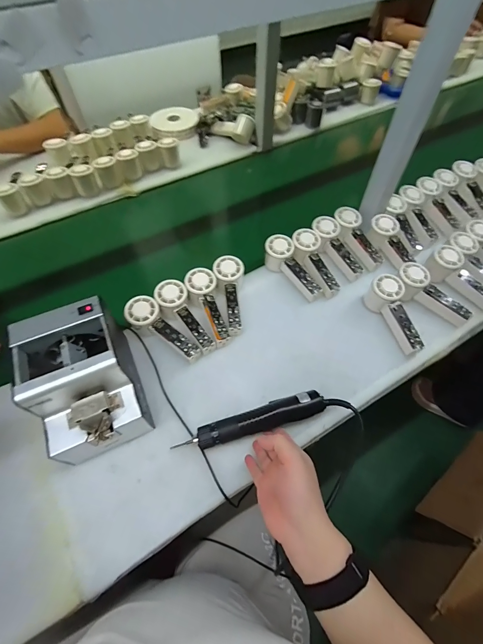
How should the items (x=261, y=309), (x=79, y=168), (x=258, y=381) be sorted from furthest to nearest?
(x=79, y=168), (x=261, y=309), (x=258, y=381)

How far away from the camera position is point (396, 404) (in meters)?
1.08

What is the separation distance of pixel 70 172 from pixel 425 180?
0.86 m

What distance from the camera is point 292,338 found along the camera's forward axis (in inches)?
22.33

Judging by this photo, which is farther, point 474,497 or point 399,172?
point 474,497

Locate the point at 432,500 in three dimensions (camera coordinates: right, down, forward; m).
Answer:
(0.560, 0.523, 0.898)

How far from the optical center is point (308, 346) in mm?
560

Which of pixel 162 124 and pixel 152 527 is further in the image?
pixel 162 124

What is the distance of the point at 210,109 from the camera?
3.287 feet

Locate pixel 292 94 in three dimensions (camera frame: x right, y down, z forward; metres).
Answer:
(0.157, -0.706, 0.949)

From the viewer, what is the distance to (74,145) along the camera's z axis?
0.85 m

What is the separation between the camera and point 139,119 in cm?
92.7

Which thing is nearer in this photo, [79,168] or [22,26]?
[22,26]

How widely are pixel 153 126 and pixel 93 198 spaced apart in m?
0.33

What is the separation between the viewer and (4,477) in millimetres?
443

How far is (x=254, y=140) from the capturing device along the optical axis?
0.94 metres

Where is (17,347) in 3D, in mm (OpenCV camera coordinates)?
(-297, 34, 406)

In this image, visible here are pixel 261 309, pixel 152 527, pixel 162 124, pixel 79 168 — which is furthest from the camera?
pixel 162 124

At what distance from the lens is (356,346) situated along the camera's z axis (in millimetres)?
561

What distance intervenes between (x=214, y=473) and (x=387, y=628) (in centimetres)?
24.4

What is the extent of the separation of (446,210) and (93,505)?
891mm

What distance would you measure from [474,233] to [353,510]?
1026 mm

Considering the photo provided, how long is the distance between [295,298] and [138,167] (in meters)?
0.57
